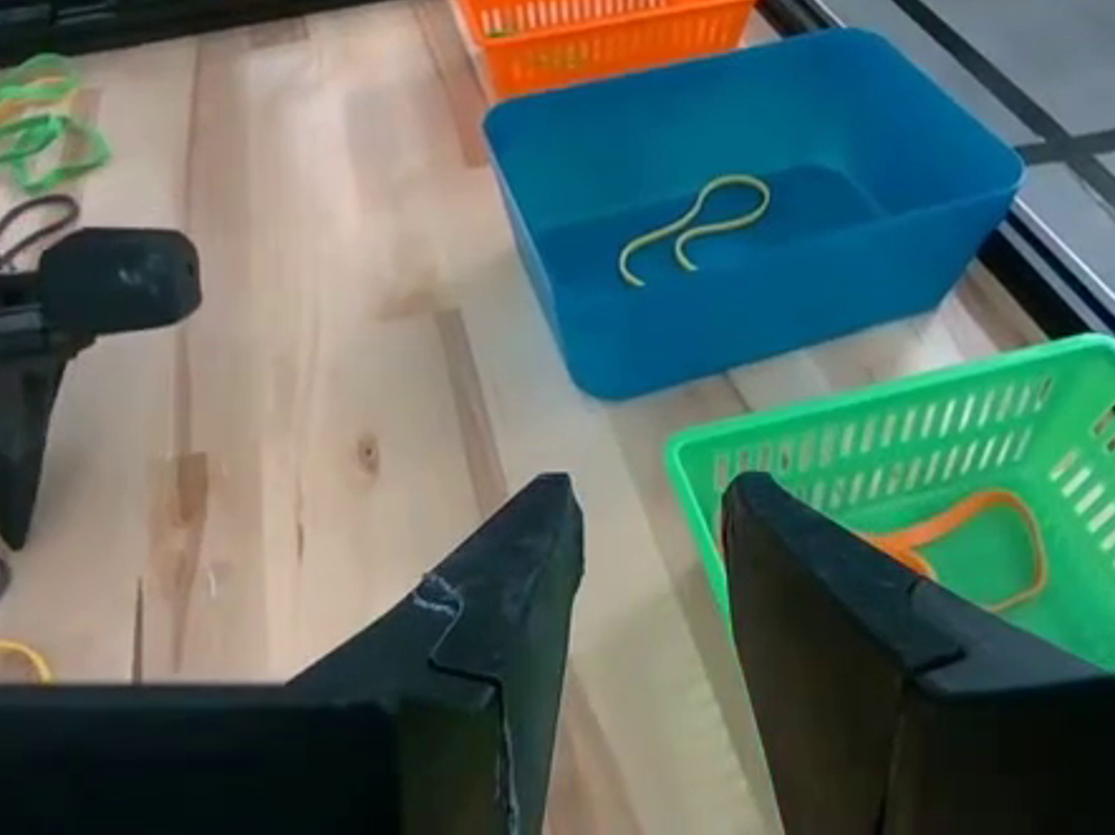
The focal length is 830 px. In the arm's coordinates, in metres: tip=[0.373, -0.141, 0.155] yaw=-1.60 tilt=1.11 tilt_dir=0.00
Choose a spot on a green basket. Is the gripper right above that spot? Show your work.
Green basket: pixel (967, 520)
Spot straight below the gripper: (647, 833)
Error right in the picture: about 0.112 m
Error up in the picture: about 0.092 m
Picture right, in the arm's axes = (cos(yaw), sin(yaw)) = (cos(-1.60), sin(-1.60)) = (-0.029, -1.000)
Picture up, in the arm's axes = (-sin(yaw), cos(yaw)) = (1.000, -0.029)
Move = error right * picture right + error up * picture up = 0.112 * (-0.029, -1.000) + 0.092 * (1.000, -0.029) = (0.089, -0.115) m
New position = tip + move = (0.373, -0.141) + (0.089, -0.115) = (0.462, -0.256) m
Distance to move = sqrt(0.089^2 + (-0.115)^2) = 0.145 m
Lined up (within 0.02 m)? 0.145 >= 0.02, so no
